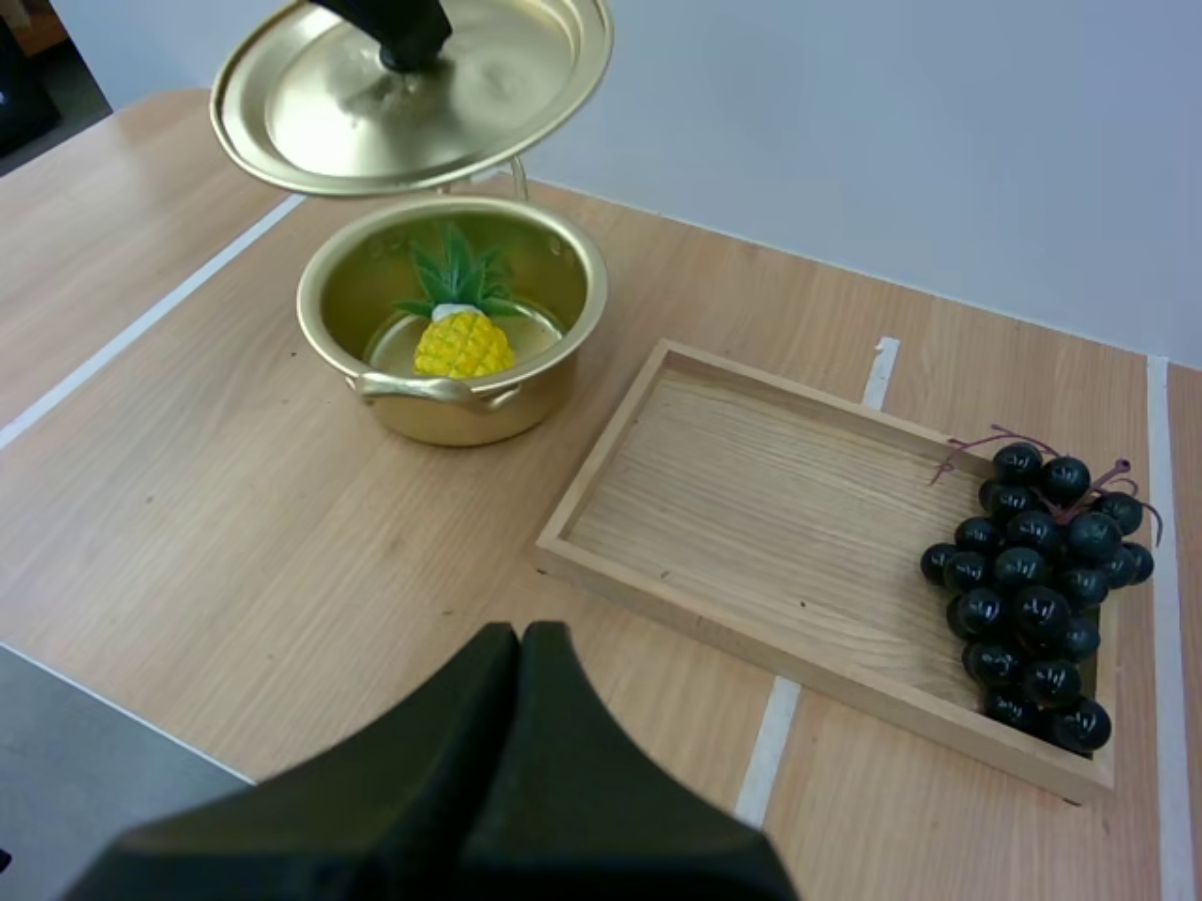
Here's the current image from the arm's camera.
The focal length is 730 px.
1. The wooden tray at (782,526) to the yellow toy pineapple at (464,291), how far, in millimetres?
229 mm.
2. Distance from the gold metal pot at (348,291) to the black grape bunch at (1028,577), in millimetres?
376 mm.
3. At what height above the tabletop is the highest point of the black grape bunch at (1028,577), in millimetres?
68 mm.
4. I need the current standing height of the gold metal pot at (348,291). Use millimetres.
91 mm.
